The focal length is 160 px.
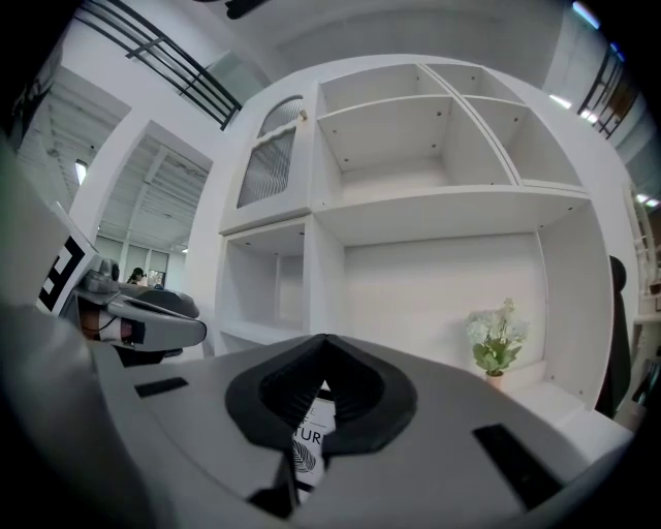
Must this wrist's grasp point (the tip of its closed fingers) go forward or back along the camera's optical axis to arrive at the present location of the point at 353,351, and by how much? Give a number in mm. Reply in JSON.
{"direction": "back", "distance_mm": 21}

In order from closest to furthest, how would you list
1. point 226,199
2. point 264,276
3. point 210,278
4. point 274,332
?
point 274,332 → point 226,199 → point 264,276 → point 210,278

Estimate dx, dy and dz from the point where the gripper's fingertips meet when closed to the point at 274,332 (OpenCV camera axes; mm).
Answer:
(-128, 111, 236)

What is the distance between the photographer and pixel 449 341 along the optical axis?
35.1cm

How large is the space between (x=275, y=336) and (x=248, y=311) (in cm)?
18.8

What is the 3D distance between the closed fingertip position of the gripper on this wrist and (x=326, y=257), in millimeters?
248

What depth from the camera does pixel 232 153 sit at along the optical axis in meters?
1.092

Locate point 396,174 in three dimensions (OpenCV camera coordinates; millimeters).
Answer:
(229, -314, 487)

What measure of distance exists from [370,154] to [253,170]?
1.274ft

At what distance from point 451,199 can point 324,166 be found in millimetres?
309

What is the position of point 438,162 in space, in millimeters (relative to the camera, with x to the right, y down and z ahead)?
(378, -354, 434)

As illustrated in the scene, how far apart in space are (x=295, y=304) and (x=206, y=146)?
1848 mm

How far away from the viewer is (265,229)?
1.084 feet

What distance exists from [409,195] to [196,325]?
1.107 ft

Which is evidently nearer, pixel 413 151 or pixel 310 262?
pixel 310 262

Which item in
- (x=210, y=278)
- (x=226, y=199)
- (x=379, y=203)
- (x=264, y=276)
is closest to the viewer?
(x=379, y=203)

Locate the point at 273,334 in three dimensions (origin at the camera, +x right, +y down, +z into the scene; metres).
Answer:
(-0.129, 0.159, 0.322)

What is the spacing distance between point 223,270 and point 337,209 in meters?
0.338

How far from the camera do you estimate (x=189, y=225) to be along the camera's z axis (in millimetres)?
2157

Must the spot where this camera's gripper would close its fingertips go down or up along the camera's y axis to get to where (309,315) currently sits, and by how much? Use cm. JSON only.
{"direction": "down", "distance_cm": 3.6}

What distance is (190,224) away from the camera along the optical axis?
2.149 m

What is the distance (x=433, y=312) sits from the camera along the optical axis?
1.257 ft

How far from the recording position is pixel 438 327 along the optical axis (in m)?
0.371

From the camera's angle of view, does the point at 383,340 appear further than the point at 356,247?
No

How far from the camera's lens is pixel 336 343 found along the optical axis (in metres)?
0.097

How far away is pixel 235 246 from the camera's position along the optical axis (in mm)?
413

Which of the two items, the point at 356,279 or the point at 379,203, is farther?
the point at 356,279
